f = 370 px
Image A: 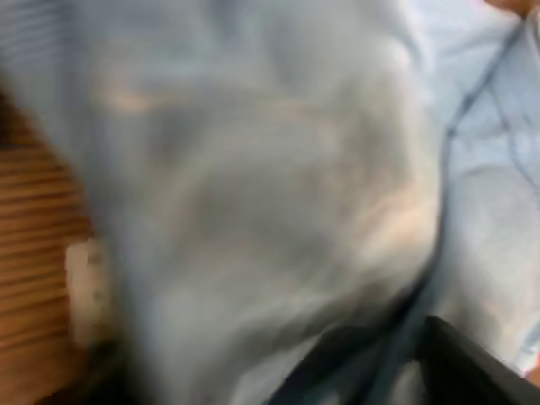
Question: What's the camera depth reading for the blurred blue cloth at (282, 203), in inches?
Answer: 3.4

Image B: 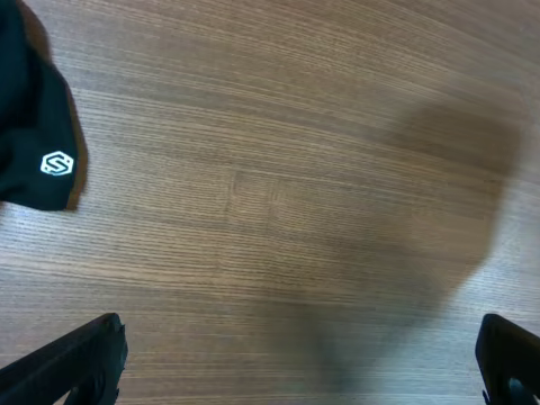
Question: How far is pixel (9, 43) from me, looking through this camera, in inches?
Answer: 9.9

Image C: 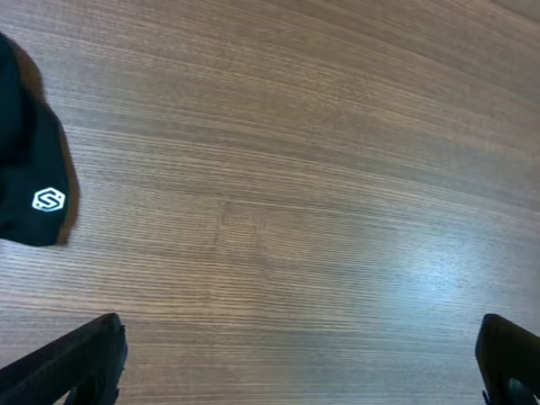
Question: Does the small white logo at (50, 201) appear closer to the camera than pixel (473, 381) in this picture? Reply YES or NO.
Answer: YES

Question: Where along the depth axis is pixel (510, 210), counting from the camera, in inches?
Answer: 15.2

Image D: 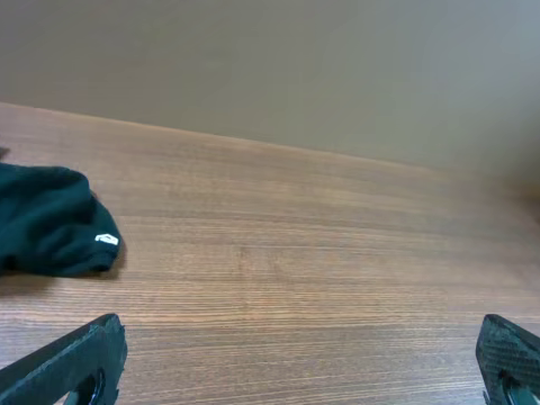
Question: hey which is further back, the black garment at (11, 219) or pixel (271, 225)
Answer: pixel (271, 225)

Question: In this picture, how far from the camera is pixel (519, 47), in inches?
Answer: 22.5

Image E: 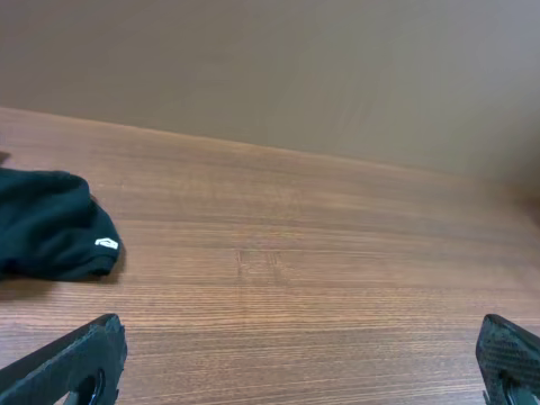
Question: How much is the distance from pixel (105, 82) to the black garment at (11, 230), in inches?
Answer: 12.2

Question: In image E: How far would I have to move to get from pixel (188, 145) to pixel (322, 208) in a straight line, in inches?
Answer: 9.0

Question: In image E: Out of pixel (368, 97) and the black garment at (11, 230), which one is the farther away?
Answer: pixel (368, 97)

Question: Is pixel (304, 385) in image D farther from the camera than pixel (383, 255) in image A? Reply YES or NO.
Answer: YES

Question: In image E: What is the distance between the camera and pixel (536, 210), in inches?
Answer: 26.0

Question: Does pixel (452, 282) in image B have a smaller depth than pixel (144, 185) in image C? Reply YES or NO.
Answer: NO

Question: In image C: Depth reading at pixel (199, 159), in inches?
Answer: 12.2

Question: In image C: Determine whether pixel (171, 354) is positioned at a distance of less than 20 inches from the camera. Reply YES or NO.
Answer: YES

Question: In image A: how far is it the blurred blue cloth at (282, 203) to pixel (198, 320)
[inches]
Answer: 1.3

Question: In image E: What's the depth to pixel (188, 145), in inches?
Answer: 22.3

